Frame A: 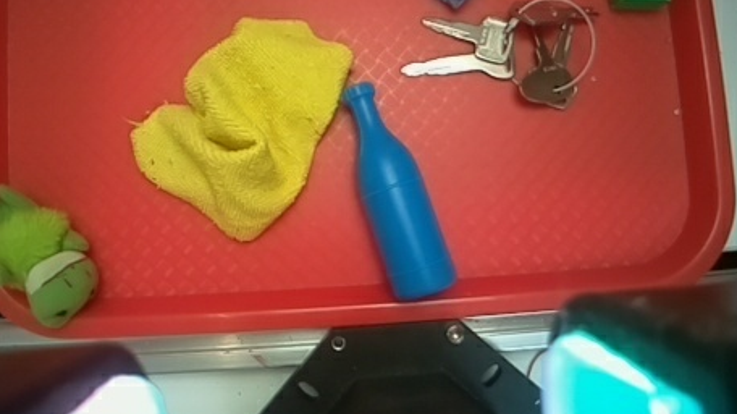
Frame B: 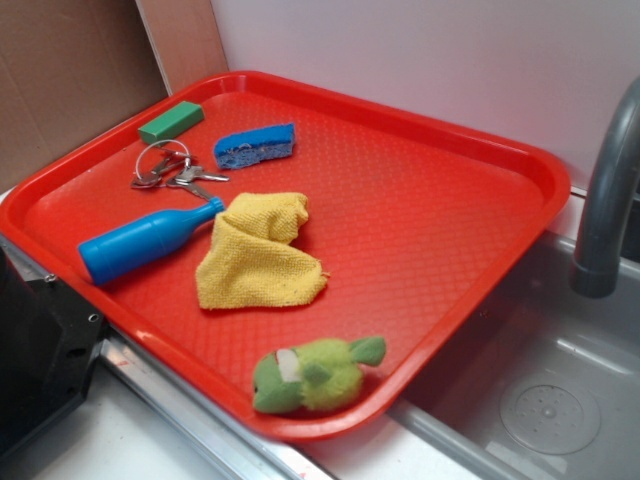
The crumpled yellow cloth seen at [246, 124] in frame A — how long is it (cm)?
11.0cm.
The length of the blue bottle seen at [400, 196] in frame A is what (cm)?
11.0cm.
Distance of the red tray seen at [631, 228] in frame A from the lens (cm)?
28.7cm.
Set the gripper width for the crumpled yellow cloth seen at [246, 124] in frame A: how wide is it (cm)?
7.2cm.
